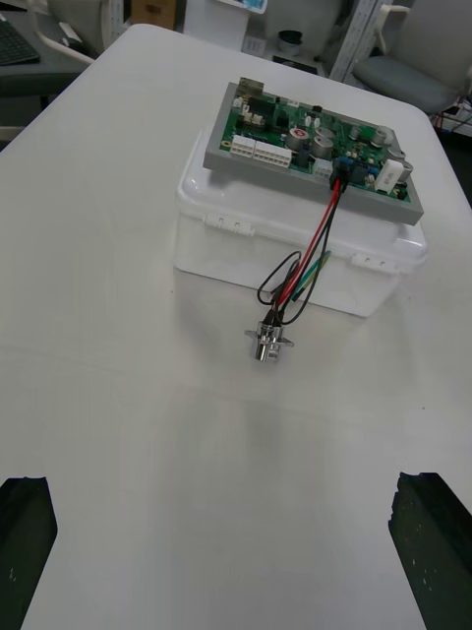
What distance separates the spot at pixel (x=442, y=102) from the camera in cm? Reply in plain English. The spot at pixel (x=442, y=102) sits 194.7 centimetres from the camera.
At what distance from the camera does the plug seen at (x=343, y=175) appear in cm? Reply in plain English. The plug seen at (x=343, y=175) has a depth from the camera of 31.7 centimetres.
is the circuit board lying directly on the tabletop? No, it's on a white box.
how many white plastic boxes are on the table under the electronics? There is one white box.
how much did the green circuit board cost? Can't tell from the photo.
